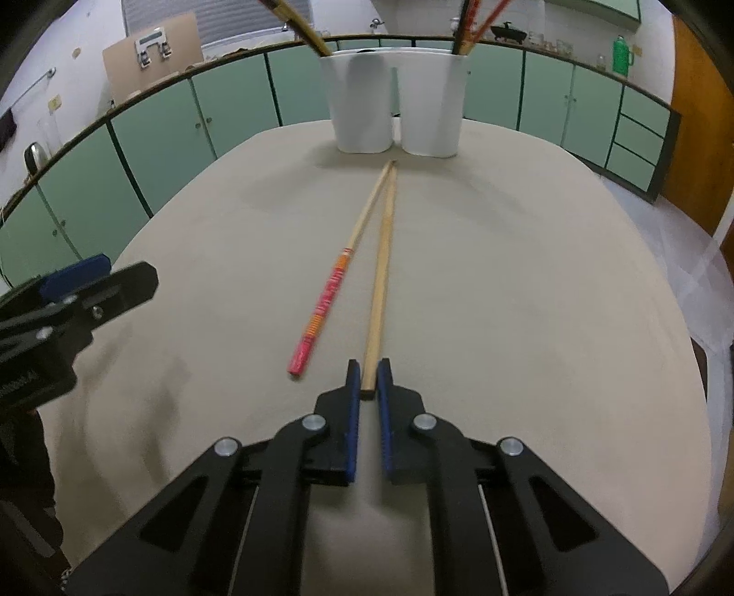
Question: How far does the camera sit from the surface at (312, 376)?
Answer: 13.1 cm.

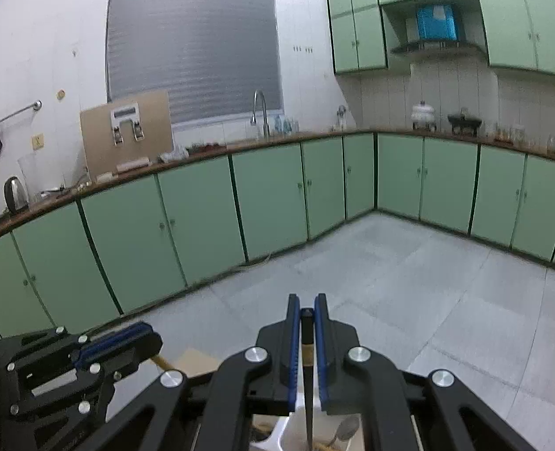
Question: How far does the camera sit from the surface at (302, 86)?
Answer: 226.8 cm.

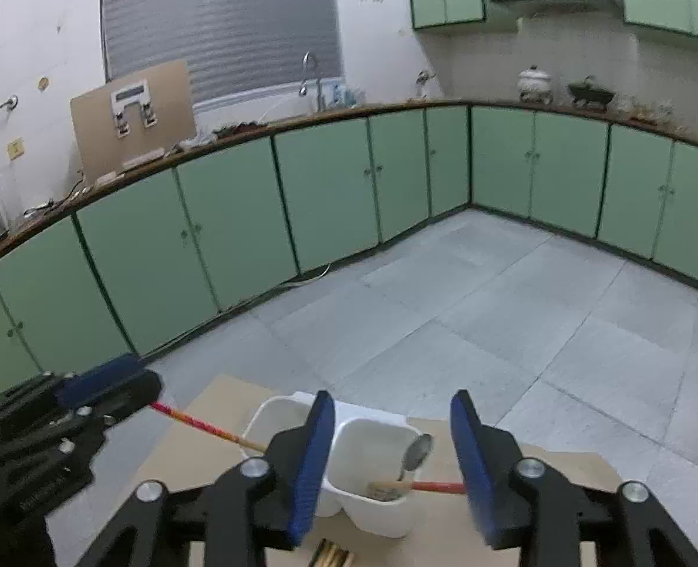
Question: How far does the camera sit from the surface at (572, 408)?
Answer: 90.6 cm.

